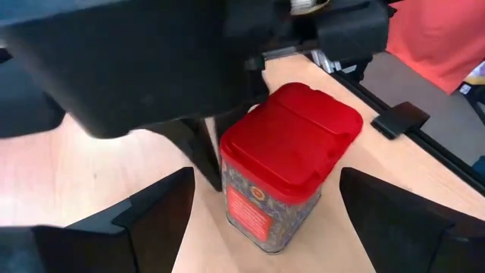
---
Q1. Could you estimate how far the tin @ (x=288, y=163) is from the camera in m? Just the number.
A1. 0.098

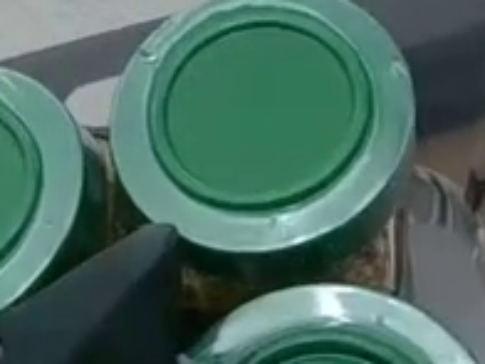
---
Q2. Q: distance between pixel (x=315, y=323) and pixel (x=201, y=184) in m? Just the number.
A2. 0.026

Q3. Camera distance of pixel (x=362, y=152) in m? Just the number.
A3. 0.110

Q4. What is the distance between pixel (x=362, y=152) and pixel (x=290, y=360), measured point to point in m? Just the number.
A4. 0.031

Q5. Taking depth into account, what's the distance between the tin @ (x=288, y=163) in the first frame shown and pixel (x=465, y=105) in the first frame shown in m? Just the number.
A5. 1.916

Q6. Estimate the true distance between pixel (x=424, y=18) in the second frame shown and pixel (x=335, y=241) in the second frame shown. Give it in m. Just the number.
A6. 0.064

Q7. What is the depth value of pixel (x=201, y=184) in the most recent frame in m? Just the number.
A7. 0.111

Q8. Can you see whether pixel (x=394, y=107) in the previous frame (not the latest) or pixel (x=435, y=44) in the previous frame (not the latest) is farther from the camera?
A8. pixel (x=435, y=44) in the previous frame (not the latest)

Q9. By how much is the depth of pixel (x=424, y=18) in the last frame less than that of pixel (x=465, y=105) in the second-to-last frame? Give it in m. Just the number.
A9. 1.316

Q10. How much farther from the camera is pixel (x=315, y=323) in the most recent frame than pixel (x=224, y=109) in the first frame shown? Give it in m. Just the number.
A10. 0.035

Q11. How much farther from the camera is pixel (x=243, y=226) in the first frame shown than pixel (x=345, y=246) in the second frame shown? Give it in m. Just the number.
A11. 0.039

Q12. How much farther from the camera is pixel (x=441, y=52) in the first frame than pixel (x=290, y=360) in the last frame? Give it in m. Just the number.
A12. 1.446

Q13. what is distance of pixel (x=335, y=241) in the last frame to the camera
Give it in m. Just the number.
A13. 0.109

